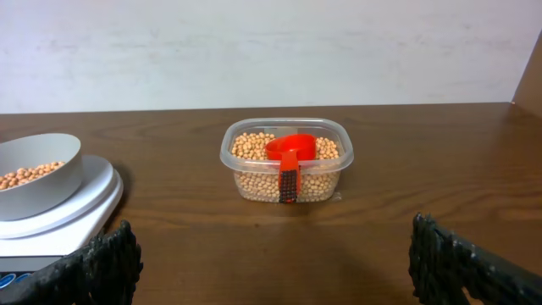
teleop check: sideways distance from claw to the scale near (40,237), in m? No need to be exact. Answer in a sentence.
The side offset from the fingertips to the scale near (40,237) works out to 0.24 meters to the left.
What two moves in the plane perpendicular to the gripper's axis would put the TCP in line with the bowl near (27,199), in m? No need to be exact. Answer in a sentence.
In gripper coordinates, pointing the fingers straight at the bowl near (27,199) calls for a shift of 0.24 meters to the left and 0.08 meters down.
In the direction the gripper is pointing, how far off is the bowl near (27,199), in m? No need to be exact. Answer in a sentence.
In the gripper's forward direction, the gap from the tips to the bowl near (27,199) measures 0.15 meters.
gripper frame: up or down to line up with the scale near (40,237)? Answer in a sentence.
In the gripper frame, the vertical direction toward the scale near (40,237) is down.
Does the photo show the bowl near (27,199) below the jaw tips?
No.
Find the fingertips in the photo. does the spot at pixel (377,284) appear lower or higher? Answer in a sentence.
In the photo, the spot at pixel (377,284) appears lower than the fingertips.
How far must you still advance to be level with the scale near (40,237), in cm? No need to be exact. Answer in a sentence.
Along the tool axis, the scale near (40,237) sits beyond the tool tip by 14 centimeters.
